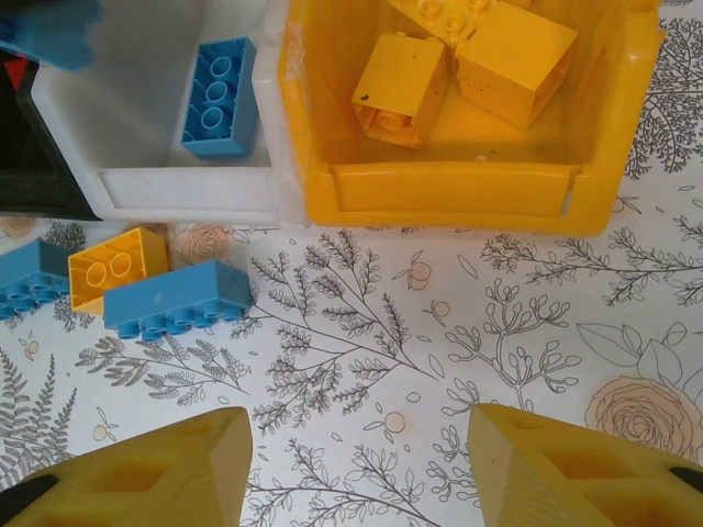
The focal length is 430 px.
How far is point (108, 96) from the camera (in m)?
0.215
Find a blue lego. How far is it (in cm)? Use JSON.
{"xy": [176, 299], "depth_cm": 19.8}
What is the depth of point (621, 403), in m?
0.169
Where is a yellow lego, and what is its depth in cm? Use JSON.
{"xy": [115, 264], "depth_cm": 22.6}
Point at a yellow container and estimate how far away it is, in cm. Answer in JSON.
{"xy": [461, 187], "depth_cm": 16.6}
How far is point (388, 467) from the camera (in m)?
0.186
